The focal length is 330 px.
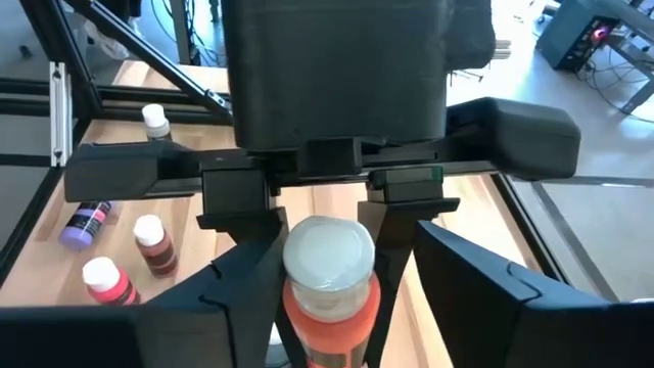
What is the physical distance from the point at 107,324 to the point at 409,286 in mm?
469

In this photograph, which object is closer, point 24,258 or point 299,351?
point 299,351

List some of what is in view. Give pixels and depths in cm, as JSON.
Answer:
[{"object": "orange bottle", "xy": [329, 289], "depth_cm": 9.3}]

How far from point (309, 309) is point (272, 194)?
0.162 ft

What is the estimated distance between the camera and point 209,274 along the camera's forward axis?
2.70 inches

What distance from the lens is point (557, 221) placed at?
5.794 ft

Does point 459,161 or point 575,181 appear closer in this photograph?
point 459,161

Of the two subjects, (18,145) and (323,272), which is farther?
(18,145)

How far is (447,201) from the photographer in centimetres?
12.5

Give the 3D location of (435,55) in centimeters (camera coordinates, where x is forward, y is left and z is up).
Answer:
(6.8, -2.3, 2.6)

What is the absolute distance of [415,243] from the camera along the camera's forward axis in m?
0.107

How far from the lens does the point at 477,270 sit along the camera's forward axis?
7.2cm

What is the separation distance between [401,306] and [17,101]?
0.692m

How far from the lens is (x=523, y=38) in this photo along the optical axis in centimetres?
335.7

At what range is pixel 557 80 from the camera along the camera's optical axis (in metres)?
2.855

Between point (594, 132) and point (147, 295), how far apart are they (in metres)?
3.003

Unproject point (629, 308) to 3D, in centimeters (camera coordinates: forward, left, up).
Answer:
(4.1, -3.8, -1.6)

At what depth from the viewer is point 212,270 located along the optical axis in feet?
0.231
